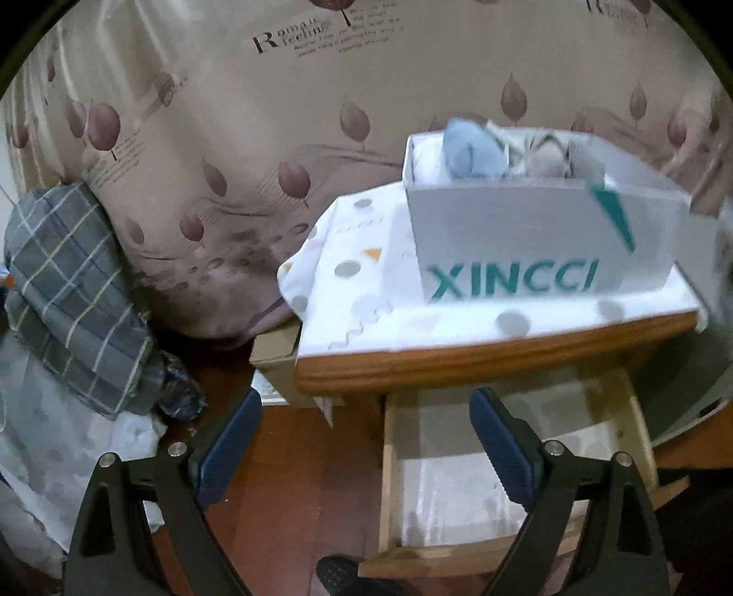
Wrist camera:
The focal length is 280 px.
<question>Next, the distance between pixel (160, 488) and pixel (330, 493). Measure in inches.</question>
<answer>25.4</answer>
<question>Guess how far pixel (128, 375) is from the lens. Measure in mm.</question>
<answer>542</answer>
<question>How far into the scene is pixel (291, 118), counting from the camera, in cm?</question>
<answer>40.3</answer>
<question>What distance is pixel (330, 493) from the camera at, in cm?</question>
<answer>56.7</answer>
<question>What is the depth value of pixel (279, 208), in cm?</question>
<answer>52.1</answer>
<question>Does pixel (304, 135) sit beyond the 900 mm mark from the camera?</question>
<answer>No</answer>
